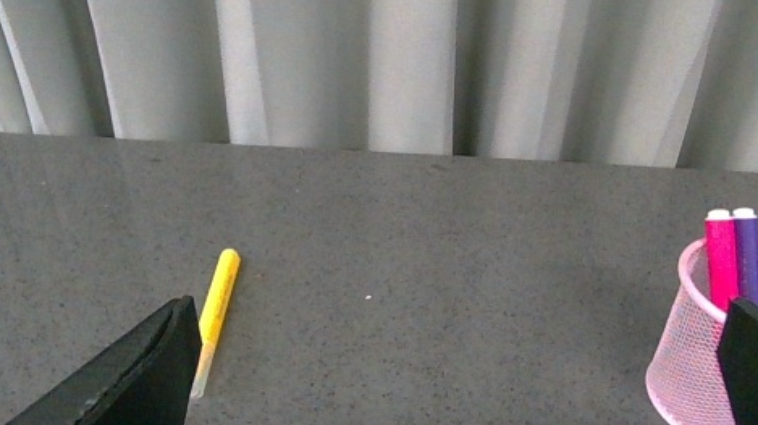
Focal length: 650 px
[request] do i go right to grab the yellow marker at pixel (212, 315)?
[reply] No
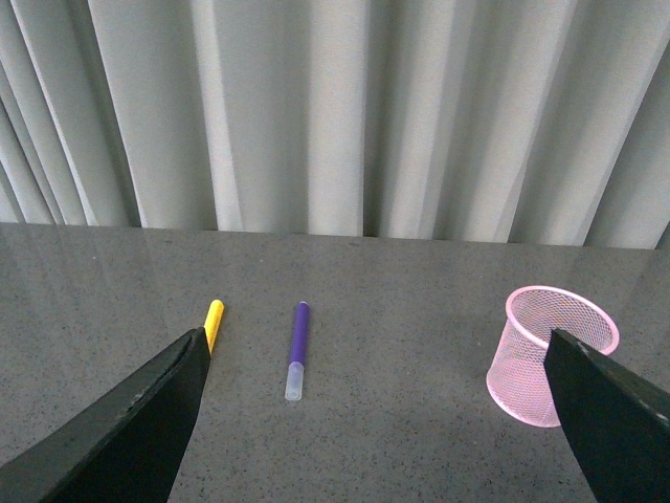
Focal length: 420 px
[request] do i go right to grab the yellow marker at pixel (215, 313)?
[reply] No
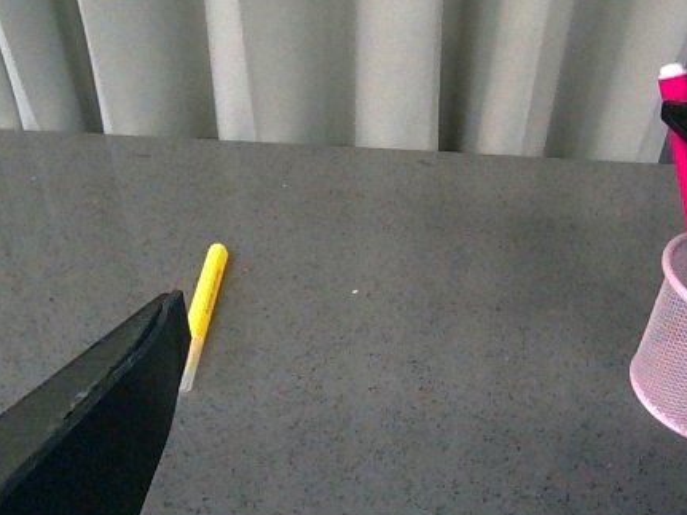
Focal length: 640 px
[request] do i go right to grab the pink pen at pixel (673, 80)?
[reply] Yes
